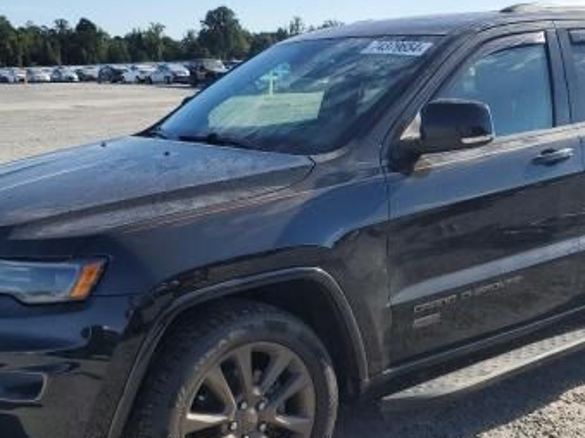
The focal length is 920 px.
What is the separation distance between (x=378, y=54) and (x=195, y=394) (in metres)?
1.86

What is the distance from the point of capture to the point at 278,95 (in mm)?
4450

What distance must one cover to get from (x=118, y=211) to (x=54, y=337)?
496 mm

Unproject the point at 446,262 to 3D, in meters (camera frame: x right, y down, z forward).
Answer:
(0.64, 0.18, 3.82)

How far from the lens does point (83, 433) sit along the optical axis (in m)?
3.06

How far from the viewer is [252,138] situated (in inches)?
162

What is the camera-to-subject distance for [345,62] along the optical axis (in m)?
4.36

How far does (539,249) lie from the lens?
4190mm

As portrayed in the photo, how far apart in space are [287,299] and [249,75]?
1668 millimetres

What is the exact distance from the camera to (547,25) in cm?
449

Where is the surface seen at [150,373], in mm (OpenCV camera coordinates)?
(-492, 537, 3182)

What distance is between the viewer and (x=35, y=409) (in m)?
3.02

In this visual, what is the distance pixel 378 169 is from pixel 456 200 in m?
0.41

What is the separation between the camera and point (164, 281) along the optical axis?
310cm

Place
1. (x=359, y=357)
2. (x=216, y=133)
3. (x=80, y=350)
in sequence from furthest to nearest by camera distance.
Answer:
(x=216, y=133), (x=359, y=357), (x=80, y=350)

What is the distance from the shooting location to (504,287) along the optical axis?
4.04 m

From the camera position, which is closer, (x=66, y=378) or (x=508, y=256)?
(x=66, y=378)

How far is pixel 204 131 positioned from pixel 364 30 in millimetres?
974

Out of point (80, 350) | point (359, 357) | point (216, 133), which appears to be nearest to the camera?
point (80, 350)

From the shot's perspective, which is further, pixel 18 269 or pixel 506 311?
pixel 506 311

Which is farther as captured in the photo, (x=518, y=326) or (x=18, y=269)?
(x=518, y=326)

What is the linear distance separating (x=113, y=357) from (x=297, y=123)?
1481 mm

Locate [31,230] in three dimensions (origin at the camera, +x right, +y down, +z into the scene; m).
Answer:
(-0.88, 0.04, 3.15)
